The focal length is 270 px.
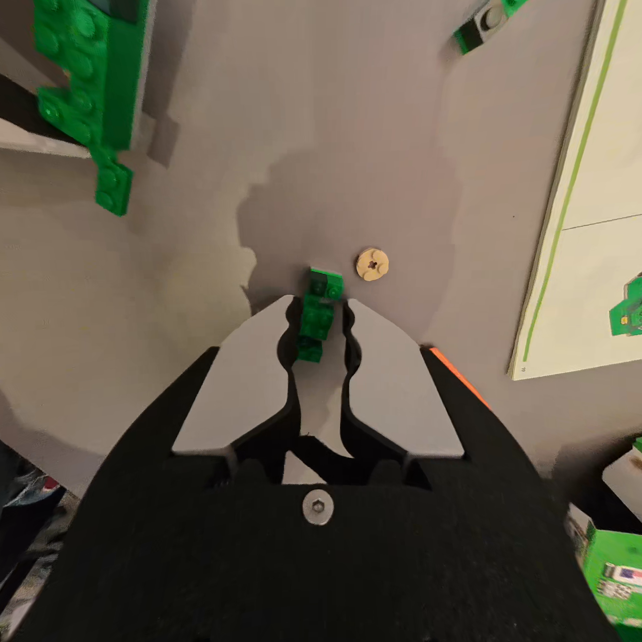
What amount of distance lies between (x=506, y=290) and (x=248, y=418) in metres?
0.15

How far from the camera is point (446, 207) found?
0.12m

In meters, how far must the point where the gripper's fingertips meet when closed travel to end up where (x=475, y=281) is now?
0.08

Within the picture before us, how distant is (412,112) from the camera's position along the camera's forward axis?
0.10 metres

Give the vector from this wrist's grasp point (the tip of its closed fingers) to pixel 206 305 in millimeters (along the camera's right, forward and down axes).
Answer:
(-62, 3, 1)

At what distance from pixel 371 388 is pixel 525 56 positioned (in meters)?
0.13

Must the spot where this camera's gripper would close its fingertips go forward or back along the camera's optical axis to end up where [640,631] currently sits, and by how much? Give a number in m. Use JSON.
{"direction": "forward", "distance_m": 0.139}

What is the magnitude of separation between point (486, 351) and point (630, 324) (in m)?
0.08

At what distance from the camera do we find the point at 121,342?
0.16m

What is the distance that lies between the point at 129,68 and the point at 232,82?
3.8cm

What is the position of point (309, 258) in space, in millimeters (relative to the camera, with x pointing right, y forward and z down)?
(-6, 134, -31)

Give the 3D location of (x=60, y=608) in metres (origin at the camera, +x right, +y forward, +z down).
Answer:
(-0.040, 0.041, 0.044)

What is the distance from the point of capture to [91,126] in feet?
0.24

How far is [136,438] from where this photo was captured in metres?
0.06

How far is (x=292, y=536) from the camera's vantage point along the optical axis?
0.150 feet

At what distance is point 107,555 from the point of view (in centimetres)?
4.6

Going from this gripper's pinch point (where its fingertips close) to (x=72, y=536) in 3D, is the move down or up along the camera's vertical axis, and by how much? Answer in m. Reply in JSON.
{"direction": "down", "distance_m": 0.049}

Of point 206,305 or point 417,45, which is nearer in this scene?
point 417,45

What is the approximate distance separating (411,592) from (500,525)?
0.02 metres

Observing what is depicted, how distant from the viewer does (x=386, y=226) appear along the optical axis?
12.7 centimetres

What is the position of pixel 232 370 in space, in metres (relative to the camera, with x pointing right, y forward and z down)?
(-0.028, 0.084, 0.015)

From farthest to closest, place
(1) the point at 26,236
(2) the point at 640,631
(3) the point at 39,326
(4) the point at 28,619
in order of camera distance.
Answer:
1. (2) the point at 640,631
2. (3) the point at 39,326
3. (1) the point at 26,236
4. (4) the point at 28,619

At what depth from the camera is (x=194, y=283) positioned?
0.457 feet

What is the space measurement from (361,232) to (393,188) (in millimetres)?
22

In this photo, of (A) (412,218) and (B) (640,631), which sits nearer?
(A) (412,218)

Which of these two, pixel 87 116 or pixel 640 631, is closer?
pixel 87 116

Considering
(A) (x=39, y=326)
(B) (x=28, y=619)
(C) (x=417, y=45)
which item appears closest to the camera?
(B) (x=28, y=619)
